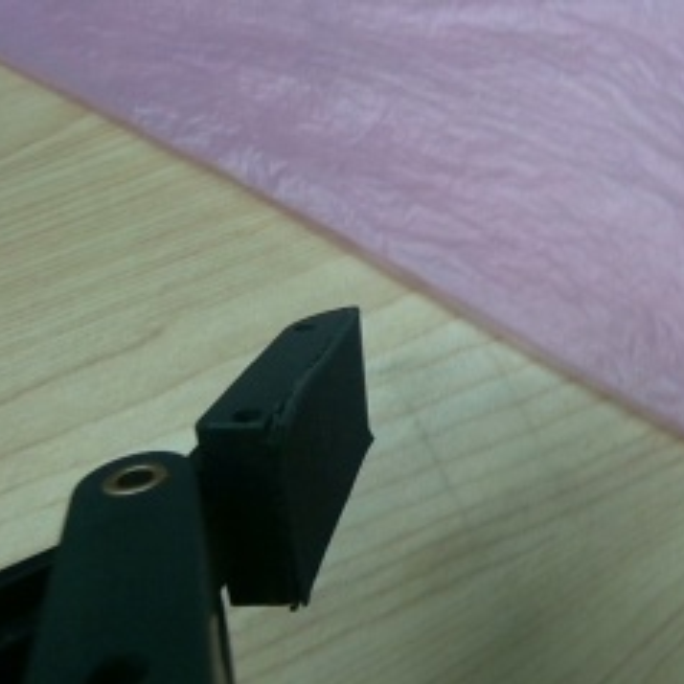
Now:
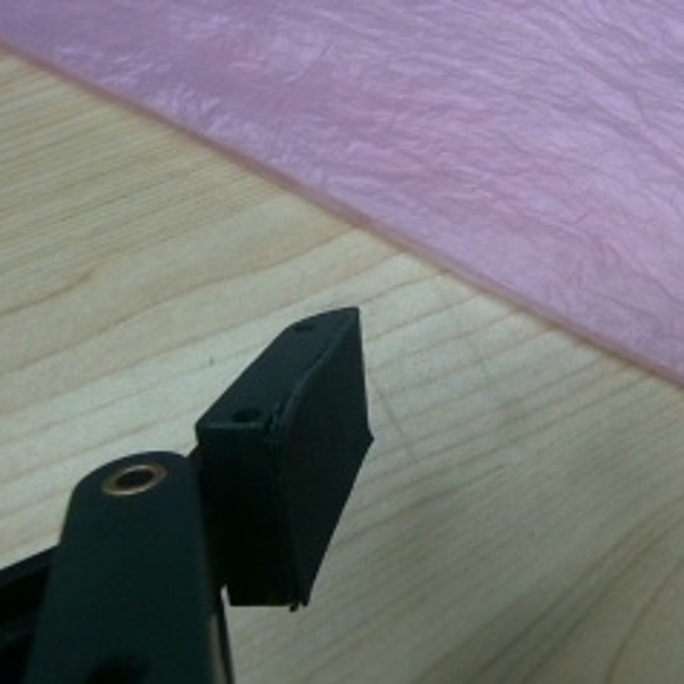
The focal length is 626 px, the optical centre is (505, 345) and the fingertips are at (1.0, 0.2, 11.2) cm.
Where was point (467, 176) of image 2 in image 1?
[522, 244]
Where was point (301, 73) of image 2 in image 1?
[363, 136]
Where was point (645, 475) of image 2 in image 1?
out of view
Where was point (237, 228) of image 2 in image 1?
[300, 288]
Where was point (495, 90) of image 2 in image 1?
[550, 157]
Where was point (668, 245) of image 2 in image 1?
out of view
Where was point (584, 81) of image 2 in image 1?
[637, 150]
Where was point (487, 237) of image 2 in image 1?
[541, 306]
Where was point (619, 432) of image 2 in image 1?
[668, 507]
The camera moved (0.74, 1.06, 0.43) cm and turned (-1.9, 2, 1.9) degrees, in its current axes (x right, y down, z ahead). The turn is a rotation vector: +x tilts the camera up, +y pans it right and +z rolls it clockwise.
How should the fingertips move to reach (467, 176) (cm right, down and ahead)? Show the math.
Match in image 1: (522, 244)
Lens distortion: small
With the camera's turn undone = (522, 244) rotated by (1.9, -2, -1.9) degrees = (496, 222)
Parallax in y = 222 - 176 = 46 px
Pixels from centre = 222 - 345 = -123 px
Depth = (focal length * move down - pixels from centre * move ahead) / parallax = (626 * 1.06 - (-123) * 0.43) / 46 = (663.56 - (-52.89)) / 46 = 716.45 / 46 = 15.6 cm
Right of the camera = (x - centre x) * depth / focal length = (467 - 505) * 15.6 / 626 = -0.9 cm
Down from the camera = (y - centre y) * depth / focal length = (176 - 345) * 15.6 / 626 = -4.2 cm
From the fingertips = (right, down, depth) - fingertips = (-0.9, -4.2, 15.6) - (1.0, 0.2, 11.2) = (-1.9, -4.4, 4.4) cm
Between the fingers? no
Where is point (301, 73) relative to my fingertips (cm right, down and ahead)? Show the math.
Match in image 1: (363, 136)
Lens distortion: small
With the camera's turn undone = (363, 136) rotated by (1.9, -2, -1.9) degrees = (331, 116)
Parallax in y = 116 - 73 = 43 px
Pixels from centre = 116 - 345 = -229 px
Depth = (focal length * move down - pixels from centre * move ahead) / parallax = (626 * 1.06 - (-229) * 0.43) / 43 = (663.56 - (-98.47)) / 43 = 762.03 / 43 = 17.7 cm
Right of the camera = (x - centre x) * depth / focal length = (301 - 505) * 17.7 / 626 = -5.8 cm
Down from the camera = (y - centre y) * depth / focal length = (73 - 345) * 17.7 / 626 = -7.7 cm
From the fingertips = (right, down, depth) - fingertips = (-5.8, -7.7, 17.7) - (1.0, 0.2, 11.2) = (-6.8, -7.9, 6.5) cm
Between the fingers? no
